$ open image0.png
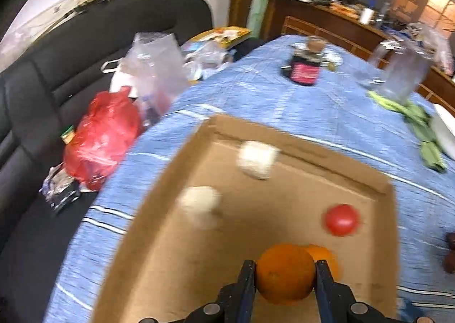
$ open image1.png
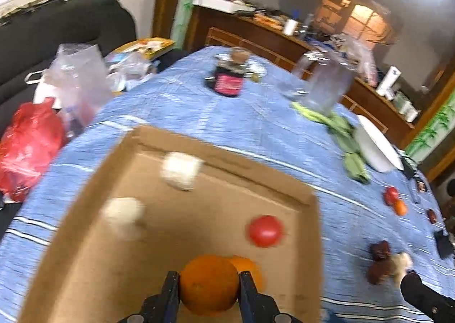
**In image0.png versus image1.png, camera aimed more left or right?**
left

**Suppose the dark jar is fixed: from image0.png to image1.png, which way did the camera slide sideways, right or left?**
right

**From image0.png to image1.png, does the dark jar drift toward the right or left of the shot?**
left

